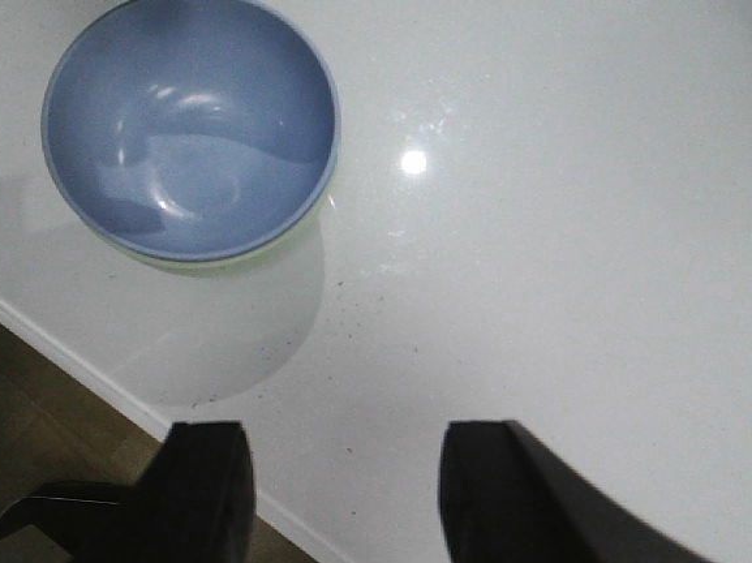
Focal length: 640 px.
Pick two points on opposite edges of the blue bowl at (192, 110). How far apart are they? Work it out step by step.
True size ≈ 13.4 cm
Edge pixels: (42, 131), (336, 131)
Size in the image = 336 - 42 = 294 px
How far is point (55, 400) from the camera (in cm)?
109.6
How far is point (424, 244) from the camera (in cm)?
35.5
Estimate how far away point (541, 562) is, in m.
0.08
